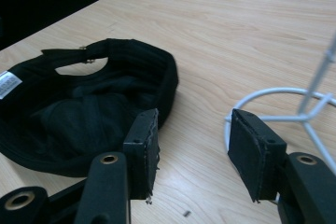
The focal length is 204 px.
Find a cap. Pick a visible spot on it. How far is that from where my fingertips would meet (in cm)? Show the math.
Where the fingertips would meet: pixel (193, 123), depth ≈ 11.2 cm
Cap: pixel (64, 112), depth ≈ 21.2 cm
Forward = object depth − fingertip depth = 21.2 − 11.2 = 10.0 cm
Right of the fingertips ≈ -12.6 cm
Down from the fingertips ≈ -0.6 cm
Total distance = √(forward² + right² + down²) = √(10.0² + (-12.6)² + (-0.6)²) = 16.1 cm
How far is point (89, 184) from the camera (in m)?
0.058
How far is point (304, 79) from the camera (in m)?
0.242
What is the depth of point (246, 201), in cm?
16.5
